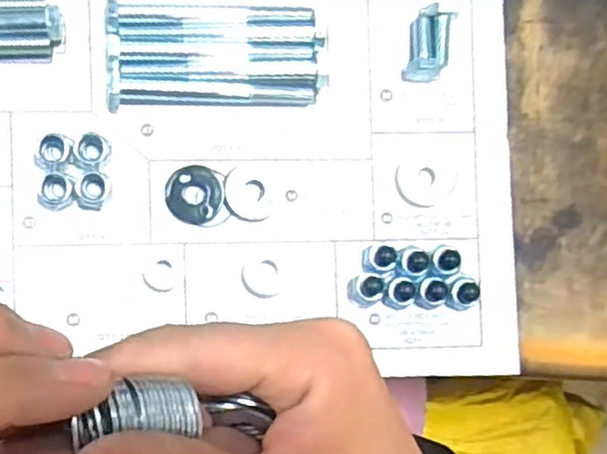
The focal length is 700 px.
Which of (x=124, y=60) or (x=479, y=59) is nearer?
(x=124, y=60)

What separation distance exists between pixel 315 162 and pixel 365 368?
0.21 m

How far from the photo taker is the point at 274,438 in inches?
6.89

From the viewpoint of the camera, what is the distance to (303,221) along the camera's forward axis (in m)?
0.38

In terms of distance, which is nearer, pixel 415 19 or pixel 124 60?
pixel 124 60

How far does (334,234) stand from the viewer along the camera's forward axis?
38.1 cm

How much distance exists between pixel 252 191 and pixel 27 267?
0.12 meters

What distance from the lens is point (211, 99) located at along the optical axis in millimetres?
372

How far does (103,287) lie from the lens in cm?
34.8

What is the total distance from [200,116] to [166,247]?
0.07 m

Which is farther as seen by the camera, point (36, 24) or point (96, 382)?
point (36, 24)

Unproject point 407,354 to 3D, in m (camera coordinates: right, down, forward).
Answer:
(0.055, 0.069, 0.380)

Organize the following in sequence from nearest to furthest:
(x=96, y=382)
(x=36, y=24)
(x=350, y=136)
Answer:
(x=96, y=382)
(x=36, y=24)
(x=350, y=136)

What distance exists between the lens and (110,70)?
360 millimetres

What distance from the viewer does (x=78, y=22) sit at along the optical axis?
365 mm

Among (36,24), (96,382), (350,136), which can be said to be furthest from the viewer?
(350,136)

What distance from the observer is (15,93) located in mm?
353

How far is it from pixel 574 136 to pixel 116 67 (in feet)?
0.83

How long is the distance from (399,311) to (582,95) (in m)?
0.16

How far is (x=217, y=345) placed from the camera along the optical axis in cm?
17.2

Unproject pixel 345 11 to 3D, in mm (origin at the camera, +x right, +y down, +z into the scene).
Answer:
(21, -114, 395)

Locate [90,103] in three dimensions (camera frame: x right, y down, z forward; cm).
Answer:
(-11.1, -6.4, 36.2)

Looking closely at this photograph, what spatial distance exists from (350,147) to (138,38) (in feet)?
0.41
